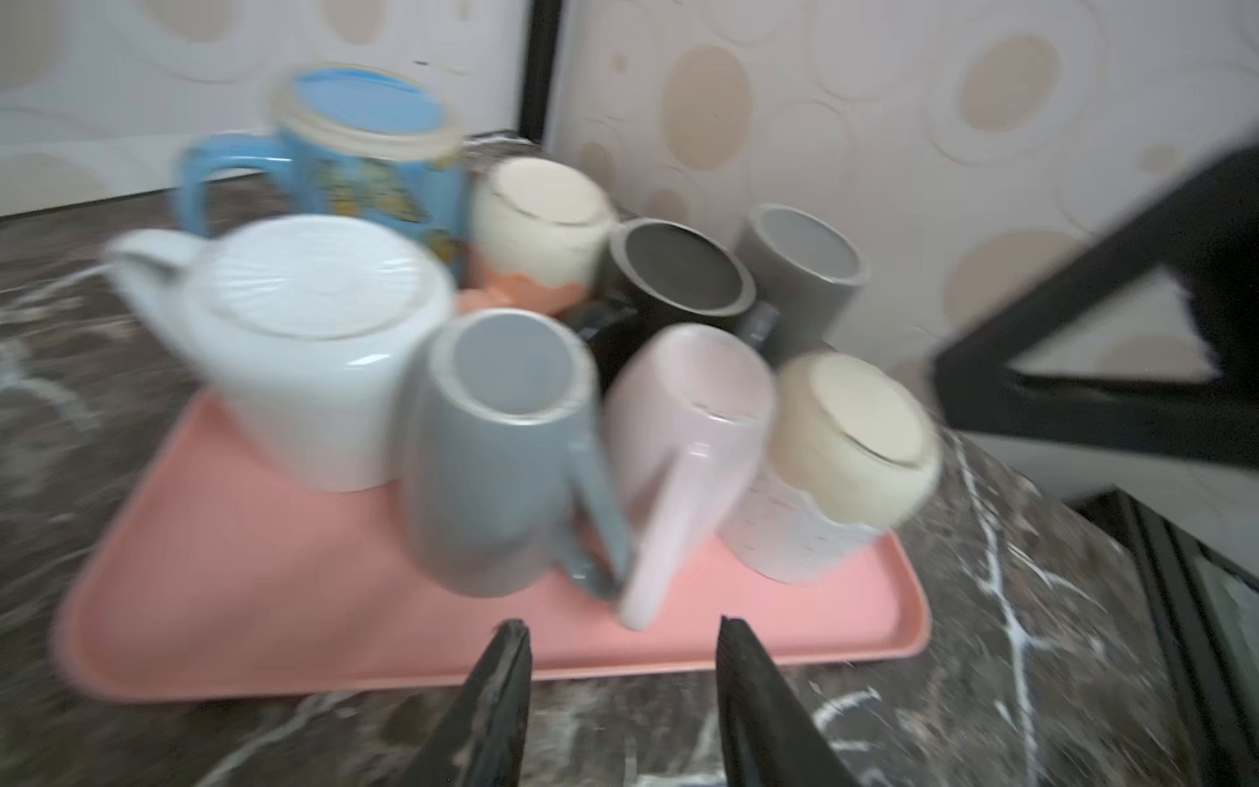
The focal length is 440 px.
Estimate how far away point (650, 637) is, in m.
0.208
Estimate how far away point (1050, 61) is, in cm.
31.7
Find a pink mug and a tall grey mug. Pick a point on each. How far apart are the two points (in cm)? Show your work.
Pink mug: pixel (688, 405), depth ≈ 16.5 cm
Tall grey mug: pixel (500, 452), depth ≈ 14.0 cm
Gap across the image ≈ 6.5 cm
Depth gap = 16.5 − 14.0 = 2.5 cm
Distance = √(gap across the image² + depth gap²) = √(6.5² + 2.5²) = 7.0 cm
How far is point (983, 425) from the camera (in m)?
0.099
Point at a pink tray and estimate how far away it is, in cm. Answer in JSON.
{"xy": [251, 585], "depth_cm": 17.5}
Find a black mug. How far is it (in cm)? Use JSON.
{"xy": [666, 280], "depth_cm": 22.6}
